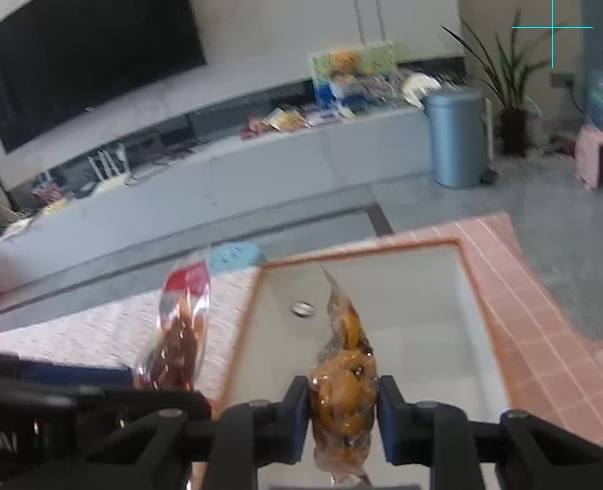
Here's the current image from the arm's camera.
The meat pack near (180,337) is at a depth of 0.6 feet.
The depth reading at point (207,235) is 5.9 feet.
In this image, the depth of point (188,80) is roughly 5.9 feet.
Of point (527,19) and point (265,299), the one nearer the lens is point (265,299).
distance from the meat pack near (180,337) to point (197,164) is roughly 5.5 feet
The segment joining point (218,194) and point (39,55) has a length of 3.9 feet.
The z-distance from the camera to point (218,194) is 6.0 feet.
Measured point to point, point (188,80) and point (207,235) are 2.5 feet apart.
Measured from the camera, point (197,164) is 5.8 feet away.
